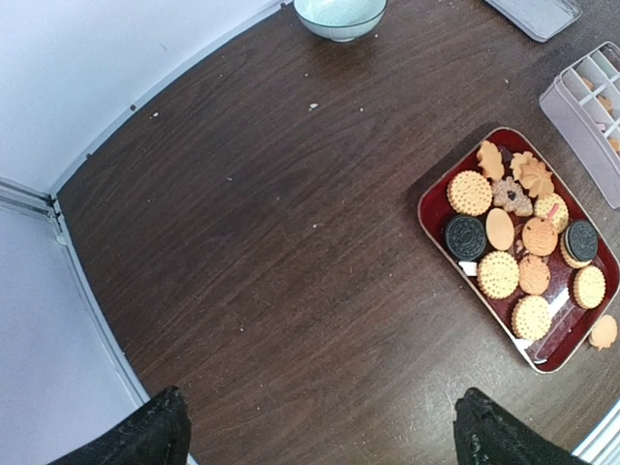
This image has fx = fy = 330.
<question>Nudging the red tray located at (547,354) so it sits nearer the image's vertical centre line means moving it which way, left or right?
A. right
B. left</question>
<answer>B</answer>
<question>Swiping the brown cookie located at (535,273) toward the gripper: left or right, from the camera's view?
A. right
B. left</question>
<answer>B</answer>
